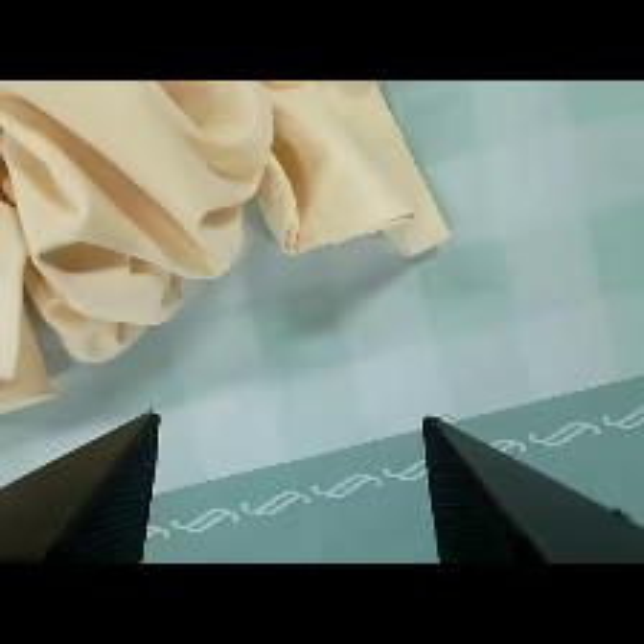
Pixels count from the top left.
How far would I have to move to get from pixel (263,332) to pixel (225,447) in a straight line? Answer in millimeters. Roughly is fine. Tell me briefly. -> About 57 millimetres apart.
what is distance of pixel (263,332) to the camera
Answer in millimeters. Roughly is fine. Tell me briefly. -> 312 millimetres from the camera.
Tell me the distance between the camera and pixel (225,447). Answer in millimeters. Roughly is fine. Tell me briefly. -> I'd say 319 millimetres.
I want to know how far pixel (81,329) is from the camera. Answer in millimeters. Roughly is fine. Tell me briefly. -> About 291 millimetres.
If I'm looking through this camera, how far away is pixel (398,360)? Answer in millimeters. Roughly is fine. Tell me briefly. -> 313 millimetres.
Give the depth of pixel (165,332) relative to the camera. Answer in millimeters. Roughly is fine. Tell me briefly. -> Depth: 312 millimetres.
